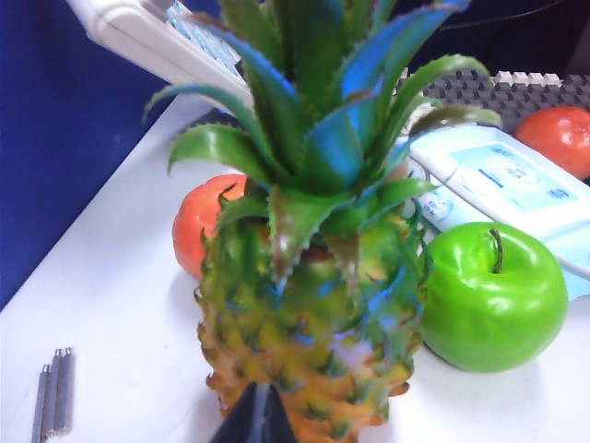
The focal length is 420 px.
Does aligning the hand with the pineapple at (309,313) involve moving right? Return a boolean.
true

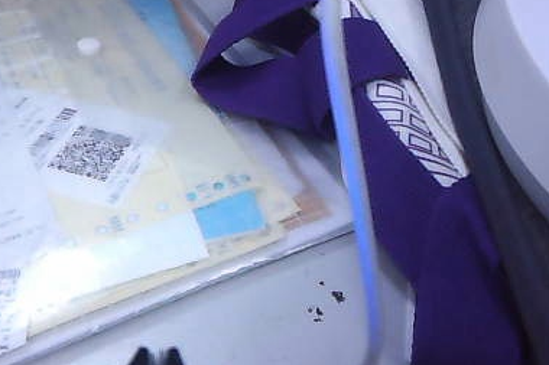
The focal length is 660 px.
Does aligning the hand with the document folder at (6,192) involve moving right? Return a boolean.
false

